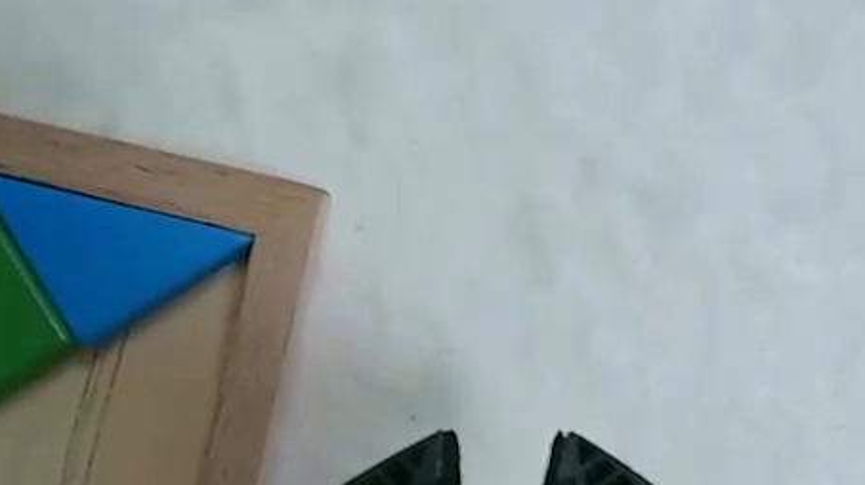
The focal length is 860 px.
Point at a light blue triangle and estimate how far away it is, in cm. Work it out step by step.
Position in the image: (107, 251)
Opposite edges: (84, 342), (116, 202)
Apparent span = sqrt((116 - 84)^2 + (342 - 202)^2) = 144 px
Physical span: about 2.4 cm
Distance from the camera = focal length * physical span / apparent span = 860 * 2.4 / 144 = 14.3 cm
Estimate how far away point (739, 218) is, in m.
0.150
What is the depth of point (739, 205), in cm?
15.0
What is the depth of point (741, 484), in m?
0.151
